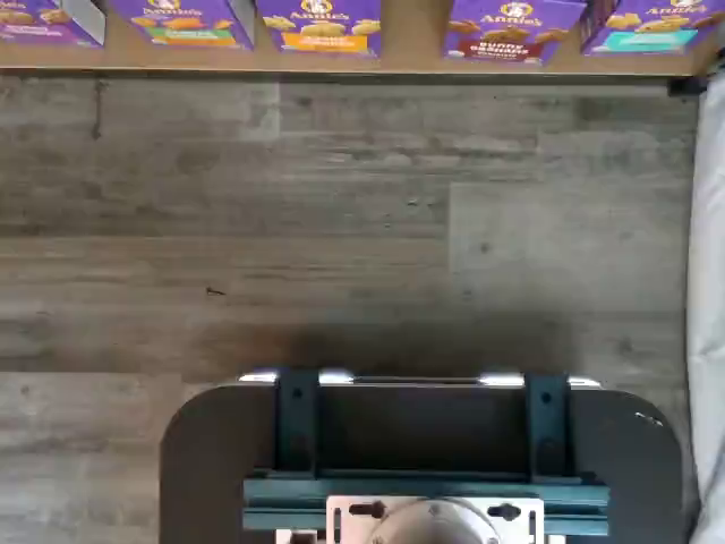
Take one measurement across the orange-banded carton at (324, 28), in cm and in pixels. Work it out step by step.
Physical span: about 13.4 cm
Edge pixels: (269, 28), (380, 28)
Span in pixels = 380 - 269 = 111 px
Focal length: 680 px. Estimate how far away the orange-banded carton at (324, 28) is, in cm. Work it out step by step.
Depth = focal length * physical span / span in pixels = 680 * 13.4 / 111 = 82.1 cm
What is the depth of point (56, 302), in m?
1.005
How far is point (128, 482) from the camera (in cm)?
100.1
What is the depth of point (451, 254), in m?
0.991
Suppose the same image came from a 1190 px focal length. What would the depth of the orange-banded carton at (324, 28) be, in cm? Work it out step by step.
Depth = focal length * physical span / span in pixels = 1190 * 13.4 / 111 = 143.7 cm
